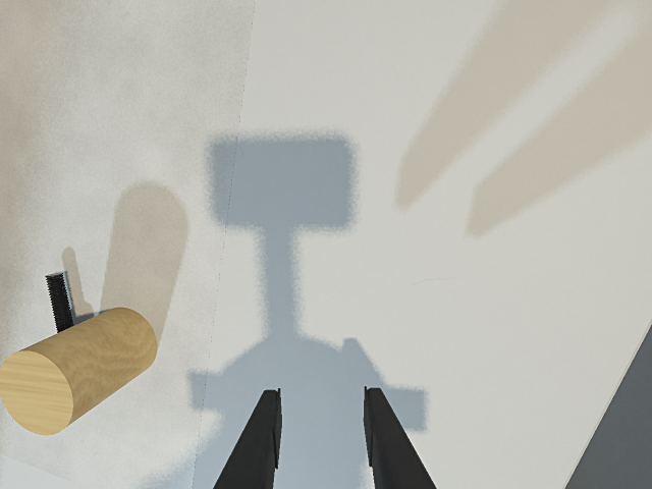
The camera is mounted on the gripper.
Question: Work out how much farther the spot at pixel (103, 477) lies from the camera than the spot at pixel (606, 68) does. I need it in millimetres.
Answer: 91 millimeters, approximately.

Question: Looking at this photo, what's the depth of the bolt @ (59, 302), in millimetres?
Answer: Looks like 215 millimeters.

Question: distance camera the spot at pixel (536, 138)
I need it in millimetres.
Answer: It's 160 millimeters away.

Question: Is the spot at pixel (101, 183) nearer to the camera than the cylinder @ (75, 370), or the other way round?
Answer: The cylinder @ (75, 370) is nearer.

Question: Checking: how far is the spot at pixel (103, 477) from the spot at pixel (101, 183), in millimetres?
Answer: 160 millimeters or so.

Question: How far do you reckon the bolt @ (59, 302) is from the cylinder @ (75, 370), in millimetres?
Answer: 59 millimeters or so.

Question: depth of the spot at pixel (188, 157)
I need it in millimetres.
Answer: About 195 millimeters.

